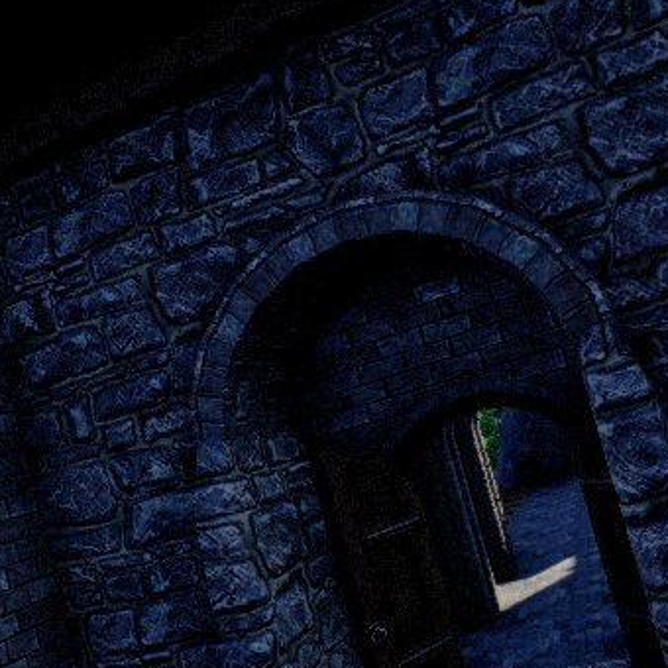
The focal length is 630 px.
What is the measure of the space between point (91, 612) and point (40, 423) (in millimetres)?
1751

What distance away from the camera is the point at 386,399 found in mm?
6005

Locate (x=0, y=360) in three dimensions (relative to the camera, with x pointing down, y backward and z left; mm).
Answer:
(285, -6092, 3014)

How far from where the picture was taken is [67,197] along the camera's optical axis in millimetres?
5938

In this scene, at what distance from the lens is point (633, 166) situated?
13.5ft

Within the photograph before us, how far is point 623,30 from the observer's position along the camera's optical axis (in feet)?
13.8

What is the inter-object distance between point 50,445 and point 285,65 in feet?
12.6

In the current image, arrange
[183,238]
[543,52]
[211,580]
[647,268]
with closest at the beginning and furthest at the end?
[647,268]
[543,52]
[211,580]
[183,238]

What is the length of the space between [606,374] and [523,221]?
119cm

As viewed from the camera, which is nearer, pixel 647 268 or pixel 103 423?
pixel 647 268

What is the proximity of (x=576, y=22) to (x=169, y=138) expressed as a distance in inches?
128

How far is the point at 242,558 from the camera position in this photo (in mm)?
4846

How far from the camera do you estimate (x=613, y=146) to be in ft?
13.7

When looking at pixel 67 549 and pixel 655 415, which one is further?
pixel 67 549

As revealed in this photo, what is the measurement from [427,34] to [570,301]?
222cm

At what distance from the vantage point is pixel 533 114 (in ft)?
14.4

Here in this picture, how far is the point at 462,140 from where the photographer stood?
4.58 m

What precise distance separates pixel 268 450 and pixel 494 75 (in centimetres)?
352

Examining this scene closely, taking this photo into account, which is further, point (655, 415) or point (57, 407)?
point (57, 407)

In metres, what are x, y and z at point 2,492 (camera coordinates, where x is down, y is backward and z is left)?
(1.40, -5.62, 2.83)

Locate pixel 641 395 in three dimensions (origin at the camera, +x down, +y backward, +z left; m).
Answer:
(0.40, -3.76, -1.94)

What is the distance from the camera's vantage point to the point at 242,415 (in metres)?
5.38

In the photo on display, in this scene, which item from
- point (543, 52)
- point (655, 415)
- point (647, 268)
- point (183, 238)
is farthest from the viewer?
point (183, 238)
